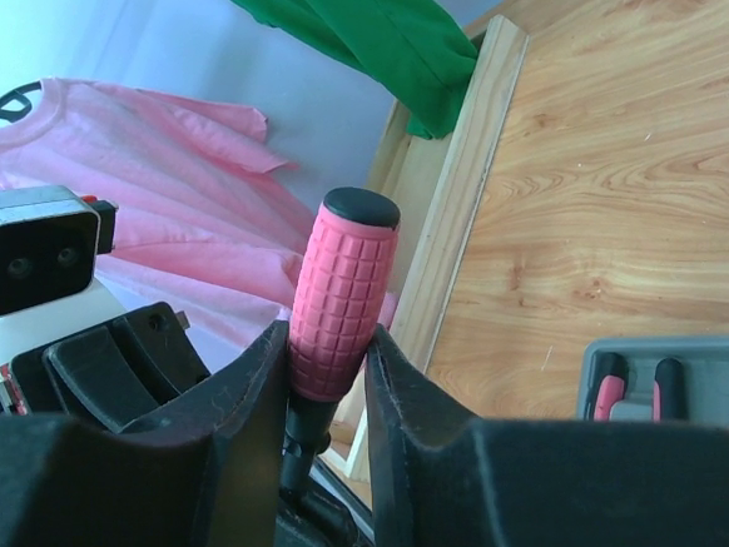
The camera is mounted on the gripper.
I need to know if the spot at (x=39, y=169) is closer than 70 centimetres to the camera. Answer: Yep
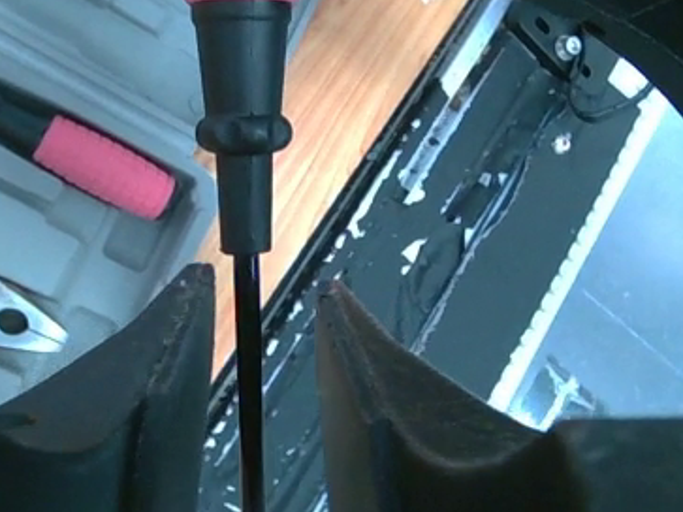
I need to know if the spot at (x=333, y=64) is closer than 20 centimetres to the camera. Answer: Nope
